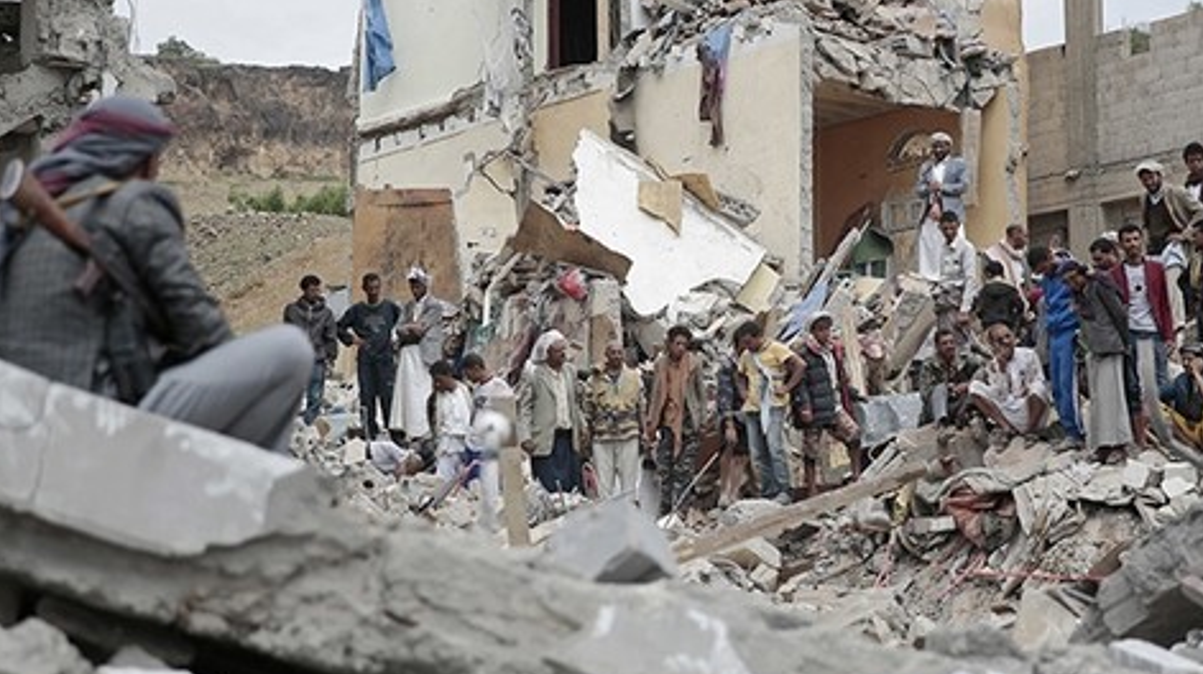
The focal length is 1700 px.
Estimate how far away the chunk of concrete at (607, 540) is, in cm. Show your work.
Edges: (537, 558), (675, 558)
Actual size ≈ 35.8 cm
Size in pixels = 675 - 537 = 138 px
Depth = focal length * actual size / size in pixels = 1700 * 35.8 / 138 = 441.0 cm
